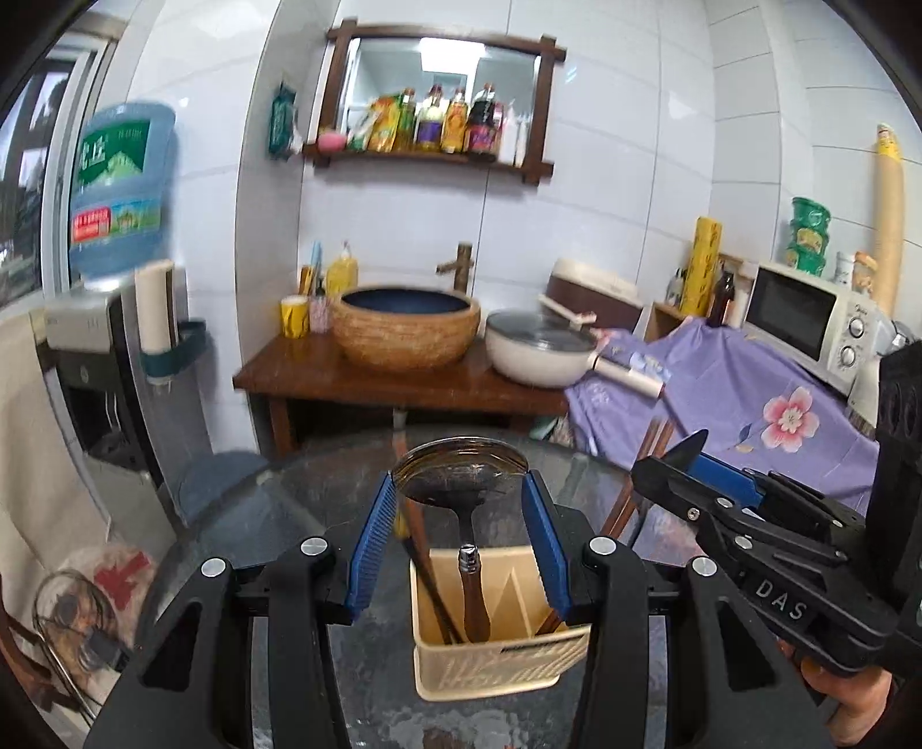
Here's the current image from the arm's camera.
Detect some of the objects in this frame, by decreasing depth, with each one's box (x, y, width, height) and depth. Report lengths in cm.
1. yellow cup: [280, 296, 29, 43]; 92.8 cm
2. white pan with lid: [485, 311, 178, 87]; 75.3 cm
3. round wooden sink basin: [331, 286, 150, 86]; 72.2 cm
4. beige plastic utensil holder: [410, 546, 180, 155]; 17.3 cm

